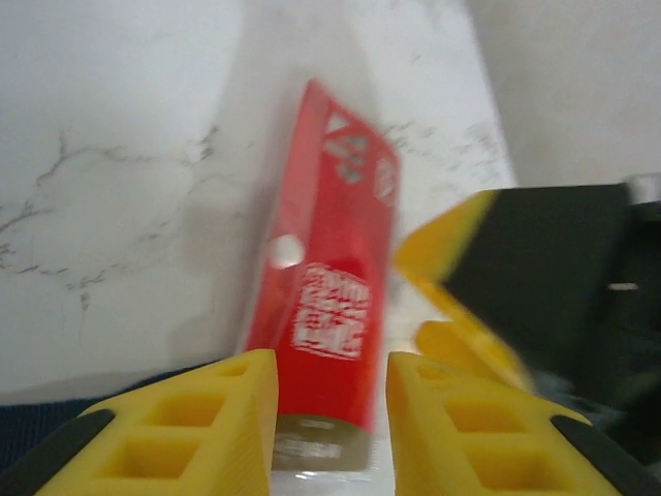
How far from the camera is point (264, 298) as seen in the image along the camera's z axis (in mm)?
152

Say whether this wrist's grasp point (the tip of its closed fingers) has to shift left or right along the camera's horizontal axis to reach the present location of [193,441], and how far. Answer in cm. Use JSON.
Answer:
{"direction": "left", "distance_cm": 2.1}

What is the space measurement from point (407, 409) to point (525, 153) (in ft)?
1.201

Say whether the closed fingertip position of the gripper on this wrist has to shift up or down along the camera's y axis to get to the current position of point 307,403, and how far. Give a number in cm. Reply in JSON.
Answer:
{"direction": "down", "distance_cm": 3.1}

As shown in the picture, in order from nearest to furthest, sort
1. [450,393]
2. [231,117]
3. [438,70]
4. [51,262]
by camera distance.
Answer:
[450,393]
[51,262]
[231,117]
[438,70]

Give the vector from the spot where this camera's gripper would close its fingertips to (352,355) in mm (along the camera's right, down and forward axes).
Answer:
(9, 18, 80)

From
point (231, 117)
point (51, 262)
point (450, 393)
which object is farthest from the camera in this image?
point (231, 117)

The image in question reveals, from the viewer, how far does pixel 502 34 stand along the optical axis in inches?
14.60

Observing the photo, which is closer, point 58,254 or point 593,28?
point 58,254

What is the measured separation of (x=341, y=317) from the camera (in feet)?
0.572

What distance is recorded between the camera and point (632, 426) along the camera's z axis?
0.375 ft

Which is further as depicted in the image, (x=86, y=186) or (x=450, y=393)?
(x=86, y=186)

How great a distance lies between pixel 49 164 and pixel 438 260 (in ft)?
0.396

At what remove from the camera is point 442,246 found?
0.120m

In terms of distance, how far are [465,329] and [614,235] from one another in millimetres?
45

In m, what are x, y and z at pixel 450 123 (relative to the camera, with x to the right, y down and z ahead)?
(0.087, -0.088, 0.288)

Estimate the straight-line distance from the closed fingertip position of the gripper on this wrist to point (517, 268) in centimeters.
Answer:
5.4

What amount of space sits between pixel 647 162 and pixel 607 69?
3.17 inches

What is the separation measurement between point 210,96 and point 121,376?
0.110 metres

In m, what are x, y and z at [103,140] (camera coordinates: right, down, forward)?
(-0.075, -0.035, 0.134)

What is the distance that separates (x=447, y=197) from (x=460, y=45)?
0.141 meters

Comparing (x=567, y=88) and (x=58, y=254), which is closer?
(x=58, y=254)

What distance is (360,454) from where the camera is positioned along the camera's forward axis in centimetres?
17.0

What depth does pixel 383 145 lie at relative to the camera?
0.220 meters

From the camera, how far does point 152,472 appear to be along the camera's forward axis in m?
0.062

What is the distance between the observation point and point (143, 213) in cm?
13.8

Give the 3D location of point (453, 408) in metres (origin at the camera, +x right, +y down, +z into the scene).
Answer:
(0.022, 0.029, 0.071)
